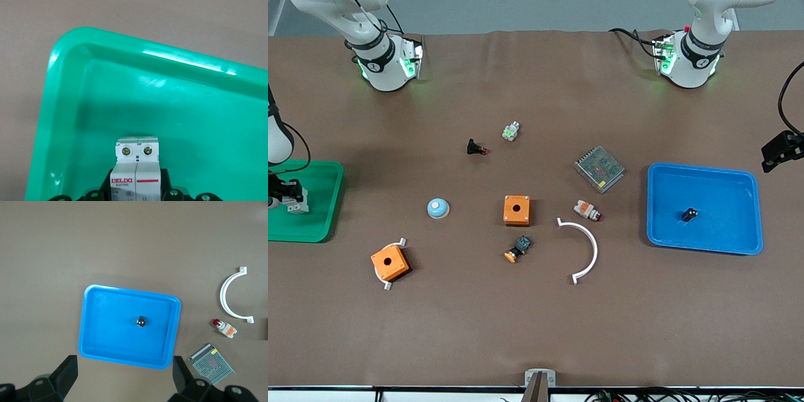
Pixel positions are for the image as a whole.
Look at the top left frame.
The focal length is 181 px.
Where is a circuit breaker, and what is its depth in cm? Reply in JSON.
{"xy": [137, 177], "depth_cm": 12.9}
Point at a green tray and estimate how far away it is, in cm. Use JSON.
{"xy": [210, 139], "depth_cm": 20.2}
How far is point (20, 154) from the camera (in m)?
0.208
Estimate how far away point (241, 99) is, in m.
0.196
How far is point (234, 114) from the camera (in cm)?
19.8
